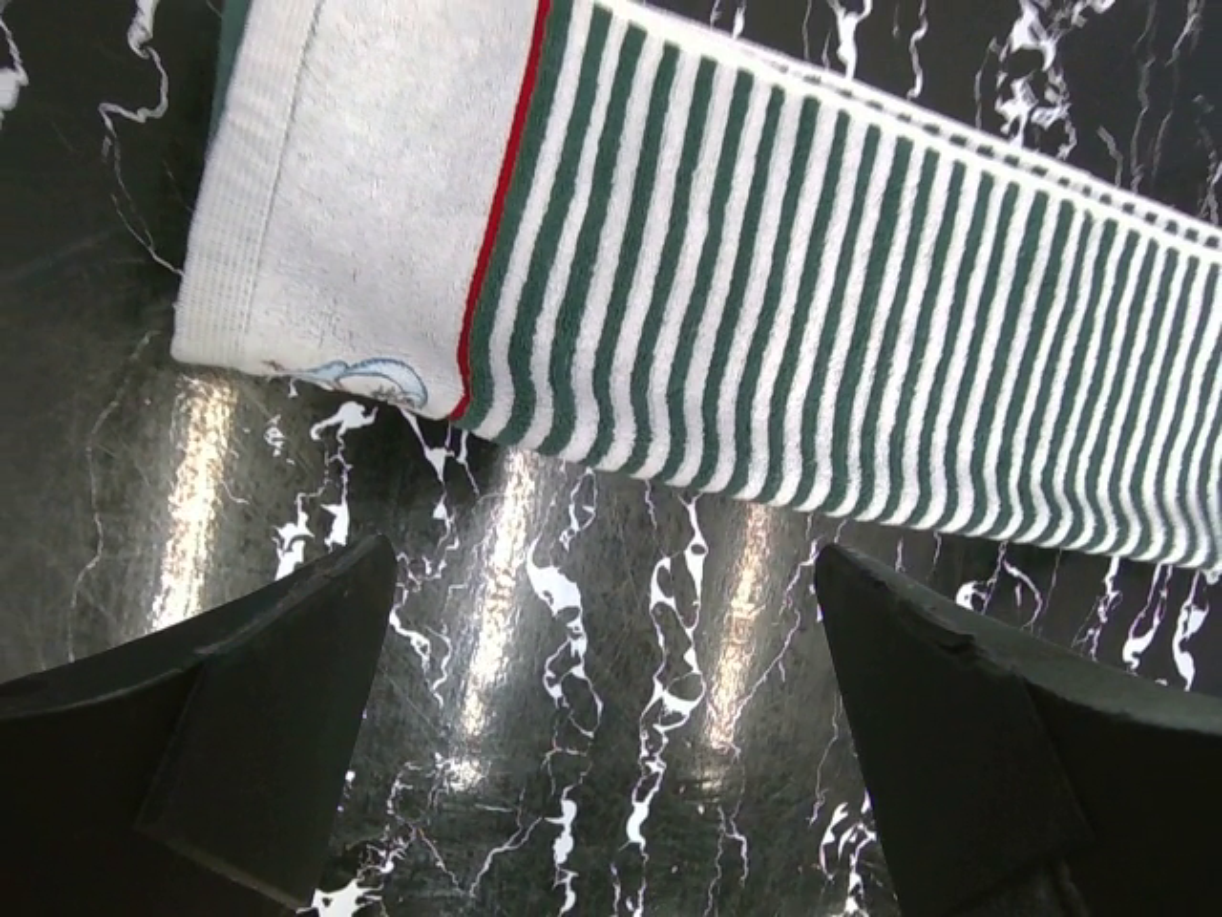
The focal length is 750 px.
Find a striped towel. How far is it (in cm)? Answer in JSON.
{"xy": [613, 237], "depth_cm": 28.2}
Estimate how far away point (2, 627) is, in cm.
23.8
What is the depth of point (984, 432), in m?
0.354
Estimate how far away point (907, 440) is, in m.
0.339
